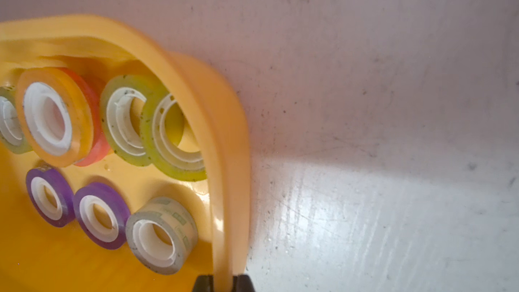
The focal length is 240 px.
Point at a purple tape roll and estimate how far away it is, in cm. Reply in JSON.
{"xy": [96, 194], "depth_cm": 17.4}
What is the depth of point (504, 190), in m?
0.099
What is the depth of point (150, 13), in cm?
13.5
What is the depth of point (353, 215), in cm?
12.6
